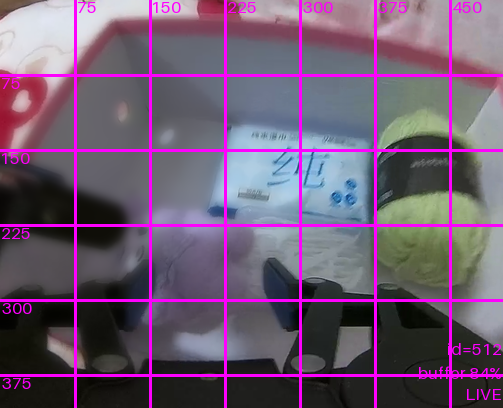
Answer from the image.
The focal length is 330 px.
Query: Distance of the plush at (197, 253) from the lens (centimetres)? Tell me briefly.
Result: Depth: 17.0 cm.
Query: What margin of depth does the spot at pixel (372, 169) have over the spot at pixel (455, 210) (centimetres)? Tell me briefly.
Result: That's about 7.1 cm.
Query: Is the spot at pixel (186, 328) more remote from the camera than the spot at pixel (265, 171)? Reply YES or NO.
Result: NO
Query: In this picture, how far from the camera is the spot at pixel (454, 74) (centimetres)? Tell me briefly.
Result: I'd estimate 18.2 cm.
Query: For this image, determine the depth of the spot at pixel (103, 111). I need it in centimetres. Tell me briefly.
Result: Estimated at 21.6 cm.
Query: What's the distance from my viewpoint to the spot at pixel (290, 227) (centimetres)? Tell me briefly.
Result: Roughly 21.4 cm.
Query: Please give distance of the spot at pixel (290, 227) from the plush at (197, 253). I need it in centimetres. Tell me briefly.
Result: It comes to 6.9 cm.
